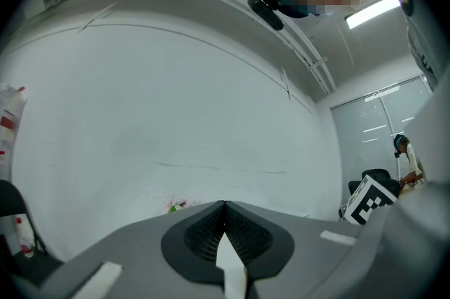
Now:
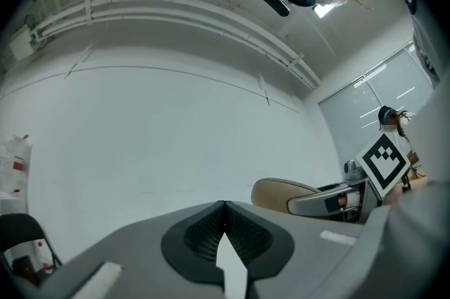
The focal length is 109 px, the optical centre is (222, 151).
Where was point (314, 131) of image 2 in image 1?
[322, 134]
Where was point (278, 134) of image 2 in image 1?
[295, 129]
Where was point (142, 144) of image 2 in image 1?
[165, 108]
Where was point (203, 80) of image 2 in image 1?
[233, 58]
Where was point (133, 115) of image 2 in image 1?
[157, 75]
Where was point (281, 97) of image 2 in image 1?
[298, 95]
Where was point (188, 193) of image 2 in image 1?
[212, 171]
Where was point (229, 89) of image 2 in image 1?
[257, 74]
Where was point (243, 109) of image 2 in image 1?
[268, 96]
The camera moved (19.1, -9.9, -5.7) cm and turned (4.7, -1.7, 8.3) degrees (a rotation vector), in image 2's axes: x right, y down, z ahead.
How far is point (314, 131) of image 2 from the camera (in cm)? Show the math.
In image 1: (322, 134)
Lens distortion: too large to triangulate
Depth by eye ≈ 177.8 cm
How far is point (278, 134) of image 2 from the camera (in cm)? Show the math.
In image 1: (295, 129)
Lens distortion: too large to triangulate
Depth by eye ≈ 117.3 cm
